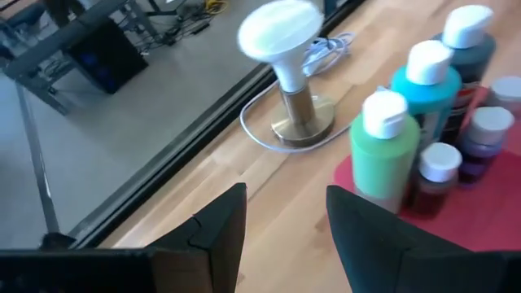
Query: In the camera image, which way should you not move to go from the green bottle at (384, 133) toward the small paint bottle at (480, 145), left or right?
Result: left
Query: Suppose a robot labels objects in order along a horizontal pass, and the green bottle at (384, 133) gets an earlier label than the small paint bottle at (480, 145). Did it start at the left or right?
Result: left
